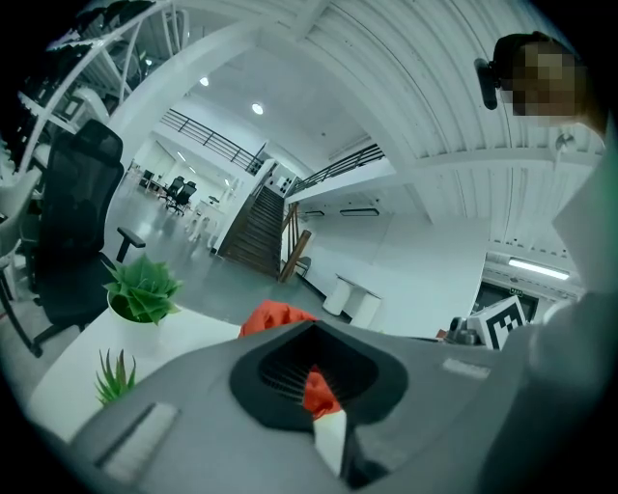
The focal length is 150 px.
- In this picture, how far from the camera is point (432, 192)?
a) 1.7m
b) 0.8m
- a
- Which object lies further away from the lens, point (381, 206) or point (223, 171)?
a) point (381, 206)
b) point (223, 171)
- b
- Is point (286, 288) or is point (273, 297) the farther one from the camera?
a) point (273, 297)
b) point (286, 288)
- b
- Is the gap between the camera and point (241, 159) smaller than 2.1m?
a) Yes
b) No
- b
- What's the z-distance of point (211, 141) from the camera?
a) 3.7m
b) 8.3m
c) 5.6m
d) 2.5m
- a
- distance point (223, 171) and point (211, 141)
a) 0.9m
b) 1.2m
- b
